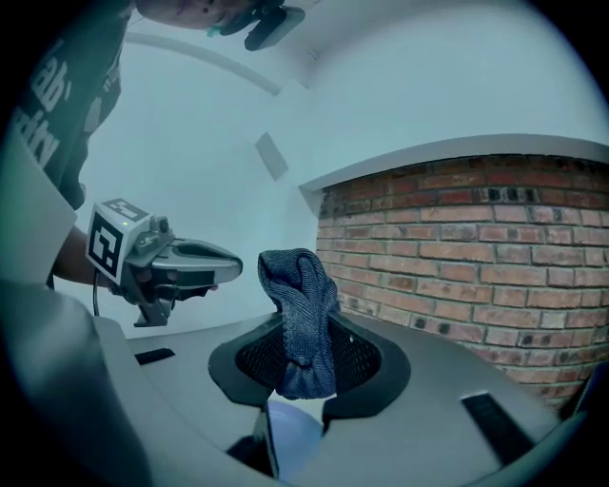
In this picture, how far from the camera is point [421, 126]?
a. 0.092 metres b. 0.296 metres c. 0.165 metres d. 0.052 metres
b
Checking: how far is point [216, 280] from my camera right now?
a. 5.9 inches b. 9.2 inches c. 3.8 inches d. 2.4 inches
a
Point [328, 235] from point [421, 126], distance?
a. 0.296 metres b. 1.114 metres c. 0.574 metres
c
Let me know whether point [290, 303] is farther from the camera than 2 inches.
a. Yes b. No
a
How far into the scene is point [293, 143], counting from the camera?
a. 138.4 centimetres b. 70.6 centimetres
b
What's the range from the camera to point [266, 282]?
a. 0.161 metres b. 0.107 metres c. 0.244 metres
b
